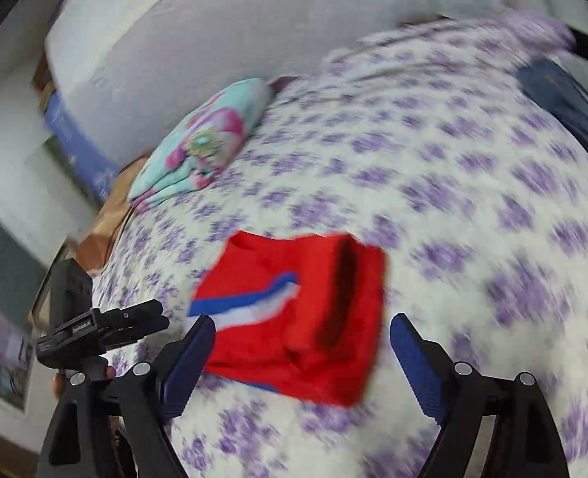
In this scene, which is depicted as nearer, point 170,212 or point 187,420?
point 187,420

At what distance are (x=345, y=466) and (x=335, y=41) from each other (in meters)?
0.863

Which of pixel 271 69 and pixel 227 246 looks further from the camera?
pixel 271 69

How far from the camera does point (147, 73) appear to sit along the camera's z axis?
674mm

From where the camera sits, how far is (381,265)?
233mm

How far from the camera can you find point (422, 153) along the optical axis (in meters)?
0.313

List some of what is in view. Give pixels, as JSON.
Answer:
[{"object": "white headboard wall", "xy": [220, 32]}]

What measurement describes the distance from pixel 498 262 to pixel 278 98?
758 millimetres

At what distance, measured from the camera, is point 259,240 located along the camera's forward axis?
331 millimetres

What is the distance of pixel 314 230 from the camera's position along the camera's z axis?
0.318 meters

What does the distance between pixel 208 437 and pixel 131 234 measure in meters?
0.630

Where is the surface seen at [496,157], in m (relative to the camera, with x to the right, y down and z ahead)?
(0.269, -0.114, 0.245)

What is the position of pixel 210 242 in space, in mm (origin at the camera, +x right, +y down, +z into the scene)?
(-143, 5, 415)

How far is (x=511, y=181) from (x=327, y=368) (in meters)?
0.296

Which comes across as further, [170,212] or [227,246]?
[170,212]

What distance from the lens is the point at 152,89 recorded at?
2.408 ft

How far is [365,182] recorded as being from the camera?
1.074ft

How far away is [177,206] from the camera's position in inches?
22.93
